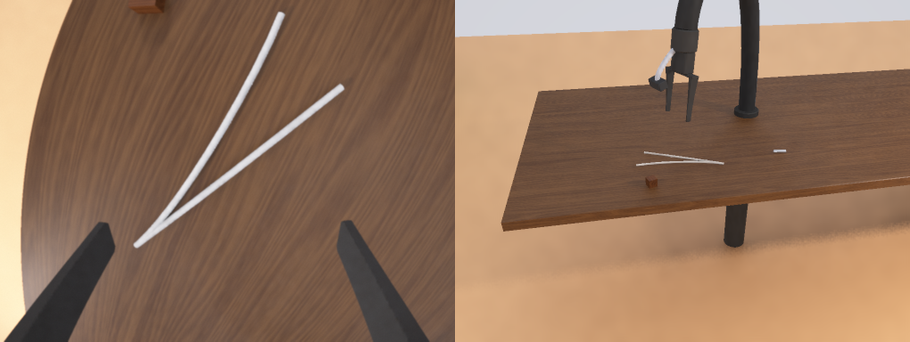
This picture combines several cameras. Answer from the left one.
What distance separates the point at (1, 161) from the camera in centimetres? 95.4
What's the camera's distance to the point at (332, 221) in centimetres? 24.5
Depth estimate for the point at (34, 205), please. Use centimetres. 26.8
